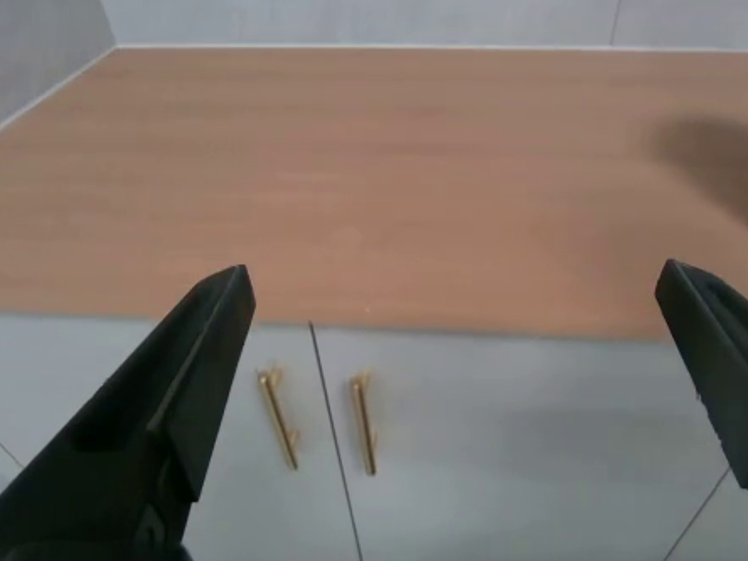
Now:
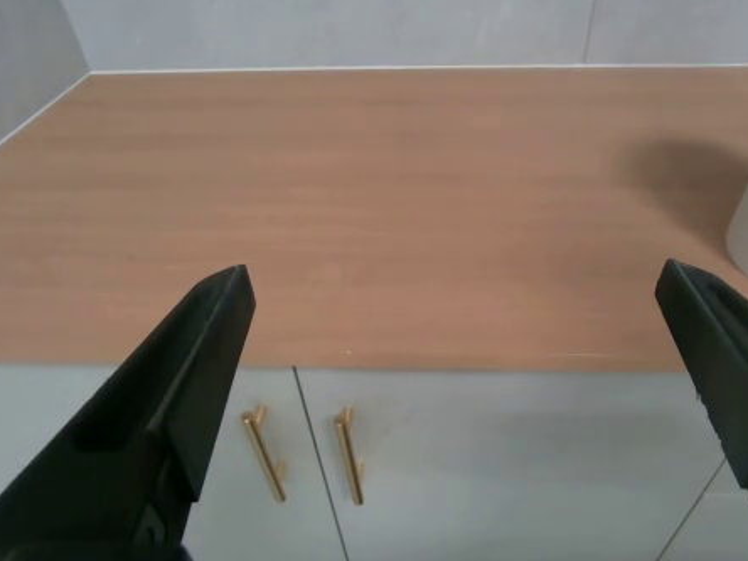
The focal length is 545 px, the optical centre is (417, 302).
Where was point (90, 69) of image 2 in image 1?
[116, 43]
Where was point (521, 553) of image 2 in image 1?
[532, 537]
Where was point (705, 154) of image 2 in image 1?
[733, 134]
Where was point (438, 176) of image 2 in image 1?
[461, 148]
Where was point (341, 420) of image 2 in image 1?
[357, 382]
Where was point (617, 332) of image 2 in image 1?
[641, 300]
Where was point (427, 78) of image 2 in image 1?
[451, 57]
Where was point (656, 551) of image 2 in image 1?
[670, 541]
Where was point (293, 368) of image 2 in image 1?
[310, 325]
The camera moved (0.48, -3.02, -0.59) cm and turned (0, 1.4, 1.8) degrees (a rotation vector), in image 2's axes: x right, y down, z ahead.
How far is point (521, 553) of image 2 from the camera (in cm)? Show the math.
Same point in image 1: (532, 537)
Lens distortion: small
With the camera's turn undone = (532, 537) rotated by (0, -1.4, -1.8) degrees = (525, 532)
Parallax in y = 532 - 553 = -21 px
Pixels from centre = 532 - 302 = 230 px
Depth = (focal length * move down - pixels from centre * move ahead) / parallax = (545 * (-3.02) - 230 * (-0.59)) / (-21) = (-1645.9 - (-135.7)) / (-21) = -1510.2 / (-21) = 71.9 cm
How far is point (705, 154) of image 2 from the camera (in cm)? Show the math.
Same point in image 1: (733, 134)
Lens distortion: small
With the camera's turn undone = (733, 134) rotated by (0, -1.4, -1.8) degrees = (710, 127)
Parallax in y = 127 - 154 = -27 px
Pixels from centre = 127 - 302 = -175 px
Depth = (focal length * move down - pixels from centre * move ahead) / parallax = (545 * (-3.02) - (-175) * (-0.59)) / (-27) = (-1645.9 - 103.25) / (-27) = -1749.15 / (-27) = 64.8 cm
